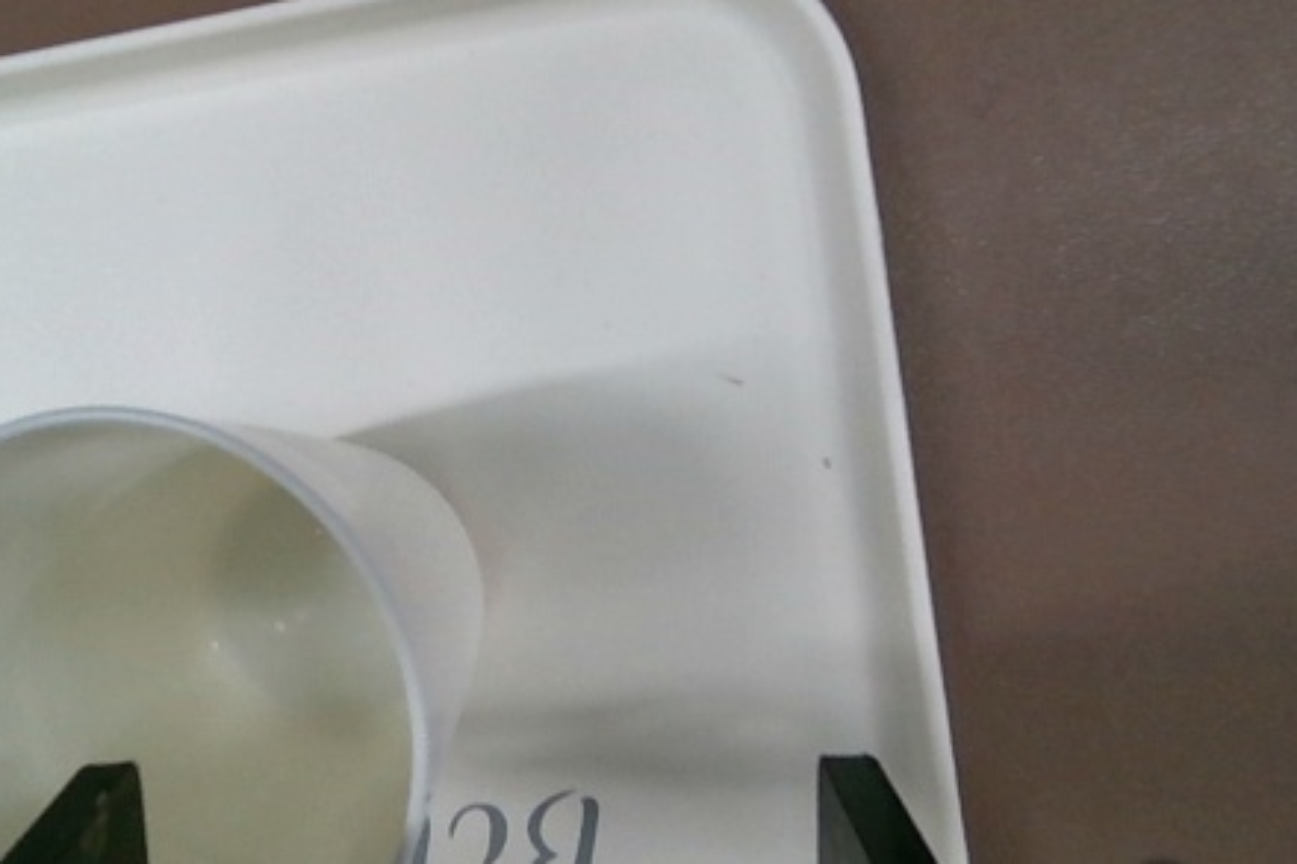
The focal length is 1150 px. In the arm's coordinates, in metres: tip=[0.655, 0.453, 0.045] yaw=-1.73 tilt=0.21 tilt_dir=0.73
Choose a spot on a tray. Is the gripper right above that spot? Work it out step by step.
Tray: pixel (579, 181)
Where the gripper would land: (480, 776)
Error right in the picture ~ 0.010 m
Error up in the picture ~ 0.092 m
Picture right, in the arm's axes = (cos(yaw), sin(yaw)) = (cos(-1.73), sin(-1.73)) = (-0.159, -0.987)
Picture up, in the arm's axes = (-sin(yaw), cos(yaw)) = (0.987, -0.159)
Move = error right * picture right + error up * picture up = 0.010 * (-0.159, -0.987) + 0.092 * (0.987, -0.159) = (0.089, -0.024) m
New position = tip + move = (0.655, 0.453) + (0.089, -0.024) = (0.744, 0.429) m
Length of the move = sqrt(0.089**2 + (-0.024)**2) = 0.092 m
Lined up (within 0.02 m)? 0.092 >= 0.02, so no
